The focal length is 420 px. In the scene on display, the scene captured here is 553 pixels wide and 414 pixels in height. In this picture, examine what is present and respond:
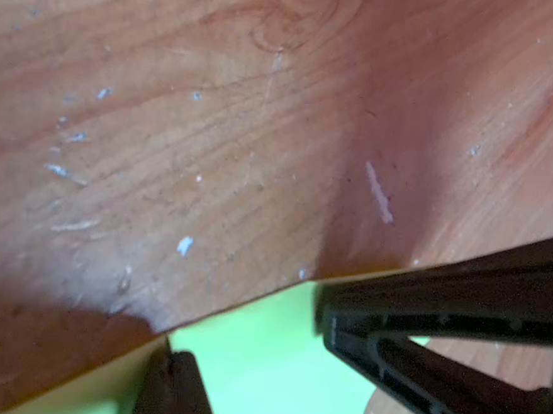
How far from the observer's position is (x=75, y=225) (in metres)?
0.079

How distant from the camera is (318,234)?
0.476 ft

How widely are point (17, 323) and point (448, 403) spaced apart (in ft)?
0.430

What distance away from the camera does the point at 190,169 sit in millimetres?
102

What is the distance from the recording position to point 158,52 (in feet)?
0.298

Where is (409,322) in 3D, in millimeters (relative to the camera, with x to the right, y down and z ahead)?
(35, 30, 141)

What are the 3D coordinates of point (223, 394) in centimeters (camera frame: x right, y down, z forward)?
(-1.5, 4.4, 11.7)

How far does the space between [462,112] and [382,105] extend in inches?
3.04

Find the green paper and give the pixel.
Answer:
(266,387)

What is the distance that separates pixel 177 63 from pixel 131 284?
1.93 inches

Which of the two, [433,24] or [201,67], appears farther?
[433,24]

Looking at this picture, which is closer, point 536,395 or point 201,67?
point 201,67

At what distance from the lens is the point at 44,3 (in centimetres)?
6.9

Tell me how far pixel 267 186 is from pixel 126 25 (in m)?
0.058

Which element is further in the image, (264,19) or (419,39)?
(419,39)

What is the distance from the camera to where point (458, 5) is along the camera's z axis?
224 mm

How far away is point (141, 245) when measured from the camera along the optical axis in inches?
3.64

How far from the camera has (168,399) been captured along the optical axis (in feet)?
0.268
